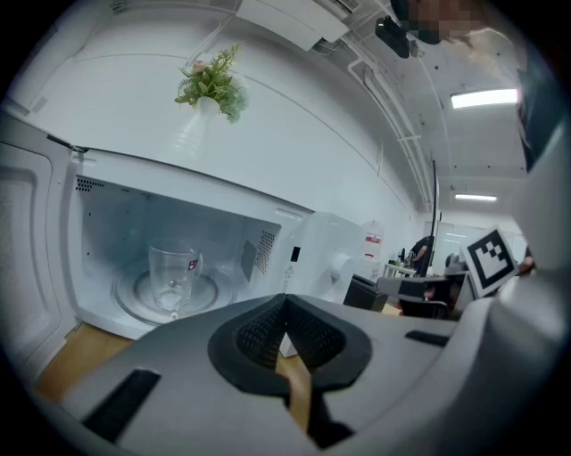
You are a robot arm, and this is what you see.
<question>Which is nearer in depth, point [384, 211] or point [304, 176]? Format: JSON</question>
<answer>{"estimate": "point [304, 176]"}</answer>
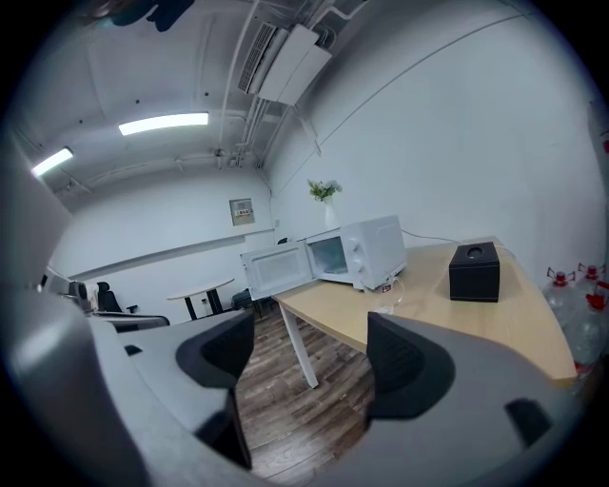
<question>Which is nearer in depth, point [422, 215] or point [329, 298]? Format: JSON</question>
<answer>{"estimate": "point [329, 298]"}</answer>
